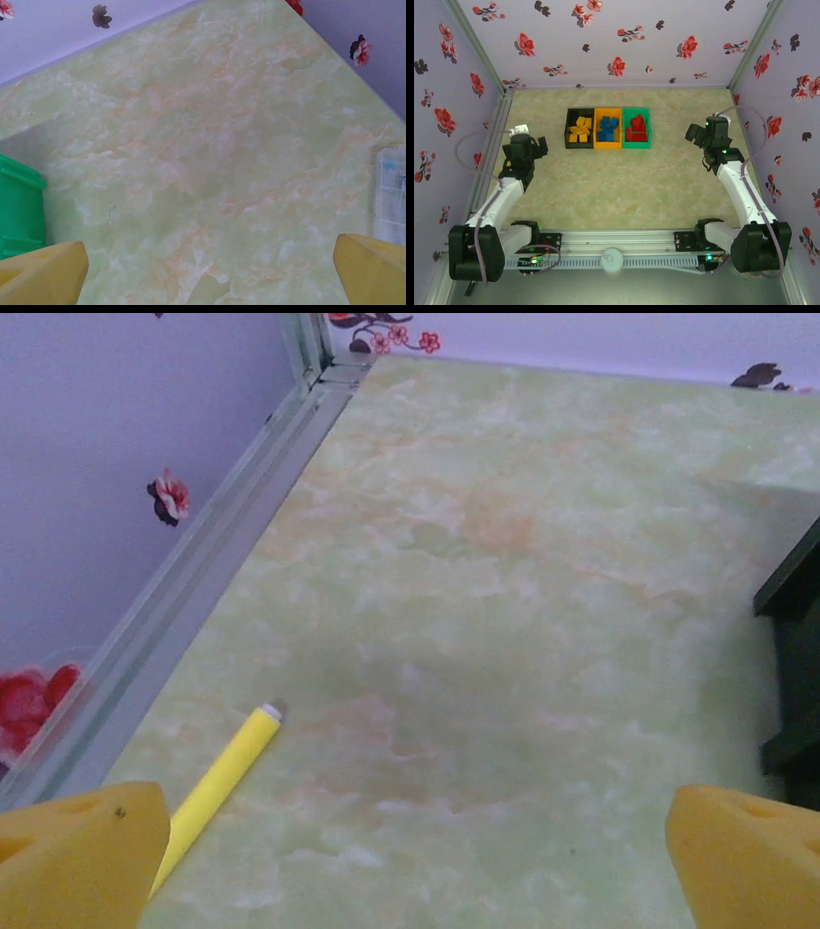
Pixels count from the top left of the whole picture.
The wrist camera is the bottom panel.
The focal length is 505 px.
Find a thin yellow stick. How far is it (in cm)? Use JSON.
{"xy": [225, 775], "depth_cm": 23.7}
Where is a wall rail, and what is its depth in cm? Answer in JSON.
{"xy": [192, 634], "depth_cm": 30.9}
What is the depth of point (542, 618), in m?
0.286
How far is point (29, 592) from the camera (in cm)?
29.5
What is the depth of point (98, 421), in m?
0.314
